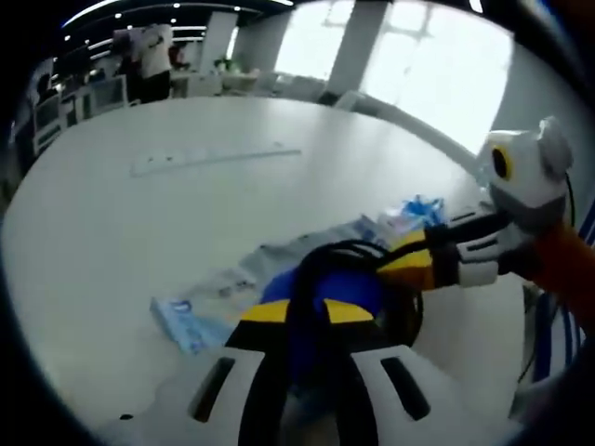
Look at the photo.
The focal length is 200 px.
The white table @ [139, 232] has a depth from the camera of 13.6 cm.
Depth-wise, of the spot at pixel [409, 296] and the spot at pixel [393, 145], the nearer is the spot at pixel [409, 296].
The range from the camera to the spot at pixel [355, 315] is 9.1 cm.
